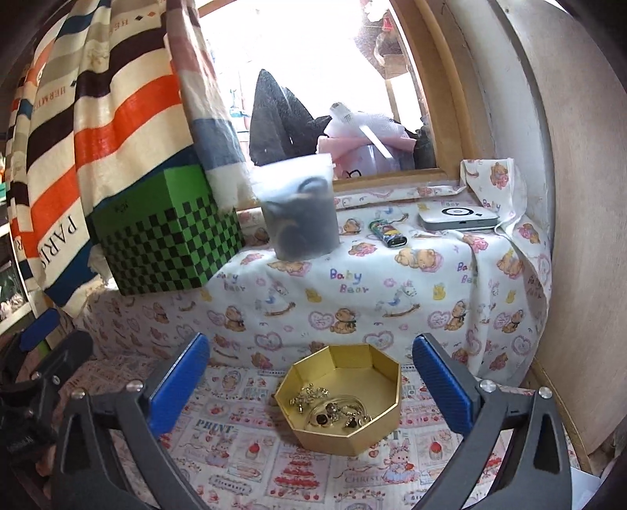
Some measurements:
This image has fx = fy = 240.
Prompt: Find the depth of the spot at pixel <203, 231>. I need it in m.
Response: 0.254 meters

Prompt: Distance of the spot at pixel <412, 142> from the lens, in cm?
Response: 36.2 centimeters

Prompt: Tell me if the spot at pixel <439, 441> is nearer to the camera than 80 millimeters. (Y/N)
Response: N

